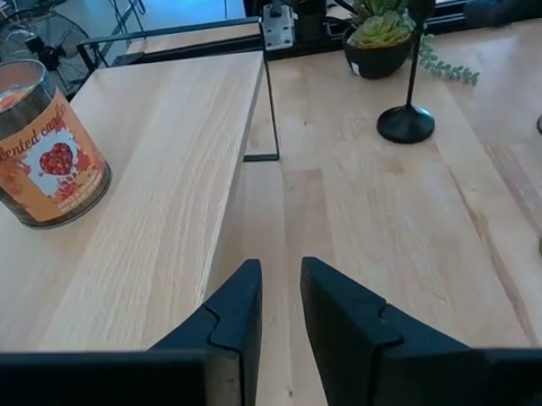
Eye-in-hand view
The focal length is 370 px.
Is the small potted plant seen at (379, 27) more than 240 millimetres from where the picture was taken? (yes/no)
yes
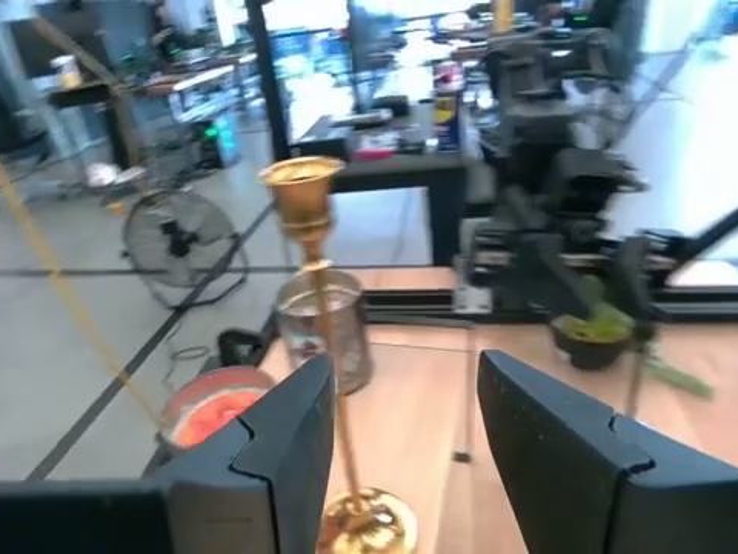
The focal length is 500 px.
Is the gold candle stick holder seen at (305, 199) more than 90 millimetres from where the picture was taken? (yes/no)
yes
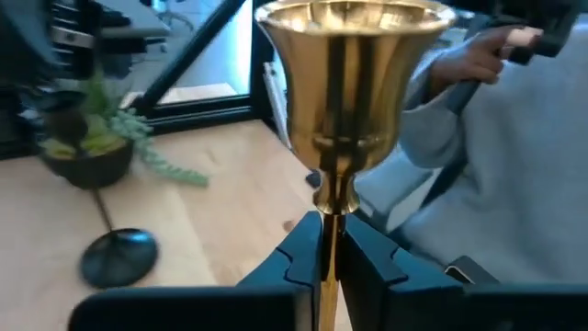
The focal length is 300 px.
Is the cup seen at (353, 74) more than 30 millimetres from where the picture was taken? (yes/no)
yes
